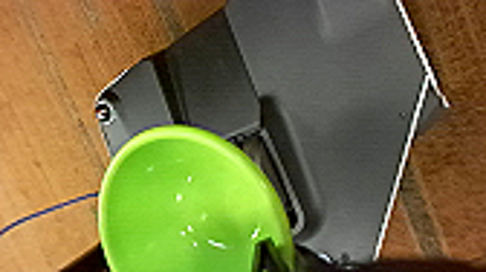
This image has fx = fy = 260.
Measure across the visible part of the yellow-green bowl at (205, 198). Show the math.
Real span: about 9.5 cm
Opposite edges: (99, 198), (279, 198)
Apparent span = 279 - 99 = 180 px
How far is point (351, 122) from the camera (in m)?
0.379
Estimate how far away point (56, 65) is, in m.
1.076
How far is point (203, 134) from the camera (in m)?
0.129
